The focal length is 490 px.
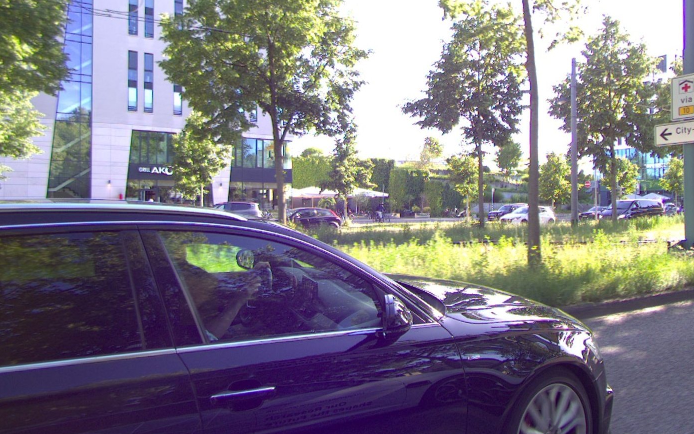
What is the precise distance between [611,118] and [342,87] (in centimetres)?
1850

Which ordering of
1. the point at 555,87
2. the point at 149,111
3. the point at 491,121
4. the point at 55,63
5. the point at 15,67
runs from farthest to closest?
the point at 149,111, the point at 555,87, the point at 491,121, the point at 55,63, the point at 15,67

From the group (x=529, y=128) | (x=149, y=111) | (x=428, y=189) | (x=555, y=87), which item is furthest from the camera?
(x=428, y=189)

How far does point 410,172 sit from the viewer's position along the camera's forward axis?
5932 cm

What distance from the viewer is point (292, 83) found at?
1773 centimetres

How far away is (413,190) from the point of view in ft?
194

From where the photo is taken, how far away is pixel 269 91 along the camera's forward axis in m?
17.0

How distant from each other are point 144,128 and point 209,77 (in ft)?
84.2

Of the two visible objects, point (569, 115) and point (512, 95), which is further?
point (569, 115)

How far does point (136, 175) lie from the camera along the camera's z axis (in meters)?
38.9

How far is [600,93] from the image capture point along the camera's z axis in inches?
1053

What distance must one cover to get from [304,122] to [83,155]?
991 inches

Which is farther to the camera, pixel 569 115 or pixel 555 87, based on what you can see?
pixel 555 87

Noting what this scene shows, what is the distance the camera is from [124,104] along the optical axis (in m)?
37.7

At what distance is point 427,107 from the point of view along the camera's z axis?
2069 centimetres

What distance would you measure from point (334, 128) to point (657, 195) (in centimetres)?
7777

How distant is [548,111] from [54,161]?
33.7m

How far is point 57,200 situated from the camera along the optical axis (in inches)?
1416

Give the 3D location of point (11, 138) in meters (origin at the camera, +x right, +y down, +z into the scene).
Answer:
(-16.36, -3.69, 24.13)

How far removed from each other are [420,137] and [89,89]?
4772 centimetres

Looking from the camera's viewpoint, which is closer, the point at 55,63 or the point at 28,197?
the point at 55,63

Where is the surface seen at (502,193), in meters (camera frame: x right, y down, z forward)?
(20.08, -2.90, 62.86)

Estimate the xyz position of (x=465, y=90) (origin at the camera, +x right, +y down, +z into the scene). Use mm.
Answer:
(4828, -4917, 19576)
